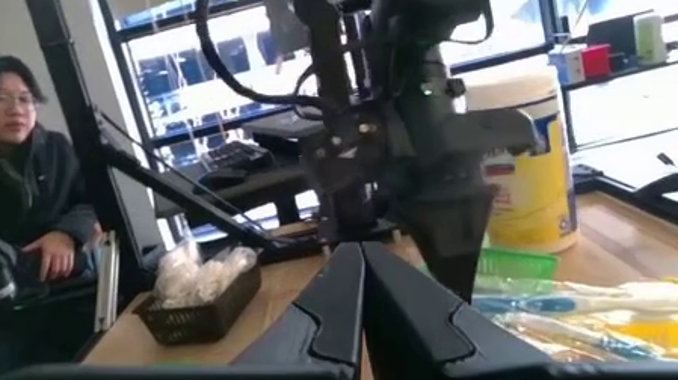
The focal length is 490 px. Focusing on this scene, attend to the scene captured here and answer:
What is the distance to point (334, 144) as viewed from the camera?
305 mm

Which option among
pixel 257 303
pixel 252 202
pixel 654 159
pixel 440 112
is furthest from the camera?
pixel 654 159

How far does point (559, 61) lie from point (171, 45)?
8.000 ft

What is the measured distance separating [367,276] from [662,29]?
2615mm

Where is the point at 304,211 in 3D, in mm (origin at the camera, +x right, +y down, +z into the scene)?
(-78, 47, 1088)

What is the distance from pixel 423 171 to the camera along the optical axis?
11.69 inches

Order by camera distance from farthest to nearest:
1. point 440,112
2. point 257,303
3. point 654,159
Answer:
point 654,159 > point 257,303 > point 440,112

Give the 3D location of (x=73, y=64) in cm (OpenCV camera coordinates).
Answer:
(-37.9, -18.0, 67.4)

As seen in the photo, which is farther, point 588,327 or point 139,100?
point 139,100

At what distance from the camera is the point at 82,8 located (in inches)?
116.72

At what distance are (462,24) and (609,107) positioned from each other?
3.57 metres

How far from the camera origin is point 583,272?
1.728 feet

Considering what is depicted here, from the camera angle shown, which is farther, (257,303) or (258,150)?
(258,150)

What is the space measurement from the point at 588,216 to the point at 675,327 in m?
0.35

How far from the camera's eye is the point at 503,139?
26.9 centimetres

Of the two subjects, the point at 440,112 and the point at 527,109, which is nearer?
the point at 440,112

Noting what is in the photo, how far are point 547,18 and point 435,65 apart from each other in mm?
3612

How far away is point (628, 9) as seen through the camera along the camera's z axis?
341.1 centimetres

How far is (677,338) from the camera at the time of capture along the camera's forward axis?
0.34 meters

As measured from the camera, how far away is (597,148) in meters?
3.41

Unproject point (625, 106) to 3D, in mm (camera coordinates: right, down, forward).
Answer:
(1934, -569, 3348)

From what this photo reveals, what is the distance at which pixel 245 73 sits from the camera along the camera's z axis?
10.967 feet

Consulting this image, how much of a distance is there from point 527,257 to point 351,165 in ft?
0.81
